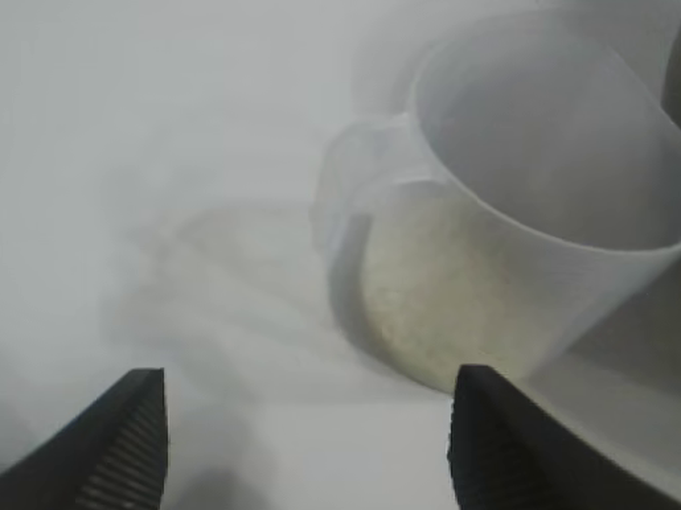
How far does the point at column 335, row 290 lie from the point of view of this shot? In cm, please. 20.8
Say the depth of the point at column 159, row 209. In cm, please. 21.5
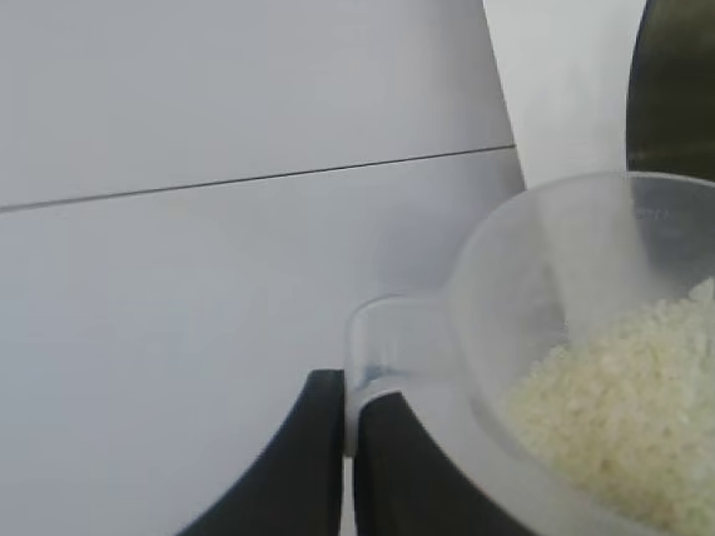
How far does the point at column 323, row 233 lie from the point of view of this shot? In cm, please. 49.0
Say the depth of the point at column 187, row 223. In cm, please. 46.5
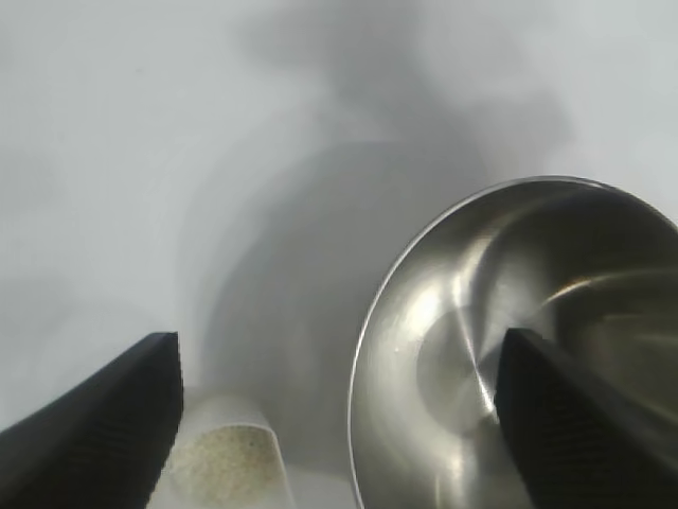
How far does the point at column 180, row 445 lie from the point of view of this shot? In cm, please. 30.0
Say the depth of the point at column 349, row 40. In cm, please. 34.5
